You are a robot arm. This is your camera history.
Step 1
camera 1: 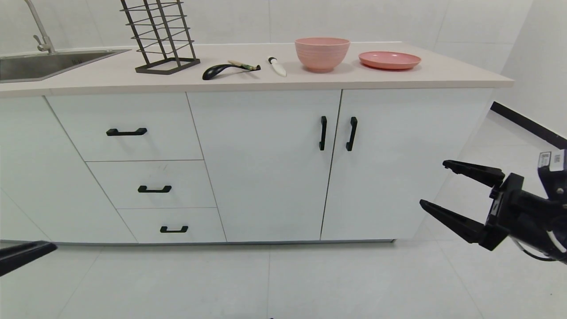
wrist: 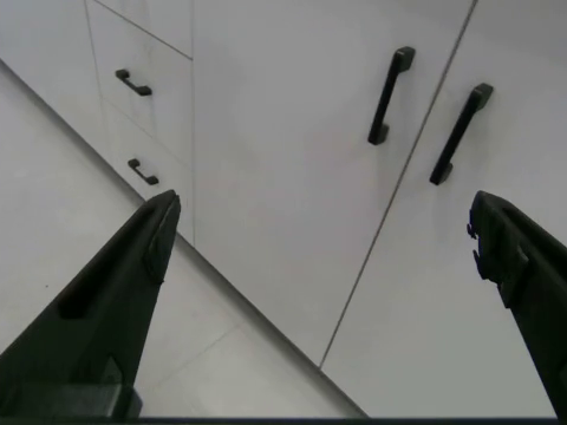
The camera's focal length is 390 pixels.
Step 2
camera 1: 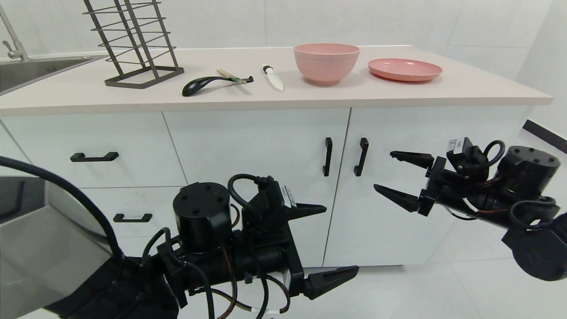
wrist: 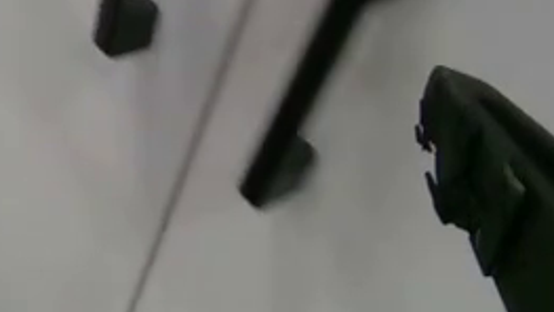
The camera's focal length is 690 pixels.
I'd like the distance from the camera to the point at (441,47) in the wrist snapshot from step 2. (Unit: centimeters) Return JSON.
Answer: {"value_cm": 16.7}
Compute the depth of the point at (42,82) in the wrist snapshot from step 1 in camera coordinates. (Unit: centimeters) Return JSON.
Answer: {"value_cm": 117.1}
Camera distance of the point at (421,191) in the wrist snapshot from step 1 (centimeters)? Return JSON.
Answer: {"value_cm": 40.0}
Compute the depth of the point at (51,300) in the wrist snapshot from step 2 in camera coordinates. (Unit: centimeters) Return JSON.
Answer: {"value_cm": 38.5}
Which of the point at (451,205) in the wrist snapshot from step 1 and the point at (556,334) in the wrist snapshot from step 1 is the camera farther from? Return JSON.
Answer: {"value": "point at (451,205) in the wrist snapshot from step 1"}
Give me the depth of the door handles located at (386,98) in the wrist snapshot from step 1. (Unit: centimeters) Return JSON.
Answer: {"value_cm": 36.9}
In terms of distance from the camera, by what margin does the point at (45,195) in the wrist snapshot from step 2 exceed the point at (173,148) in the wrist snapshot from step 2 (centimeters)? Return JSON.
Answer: {"value_cm": 8.9}
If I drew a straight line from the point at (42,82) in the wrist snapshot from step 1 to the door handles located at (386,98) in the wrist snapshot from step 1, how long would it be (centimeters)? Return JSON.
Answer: {"value_cm": 117.6}
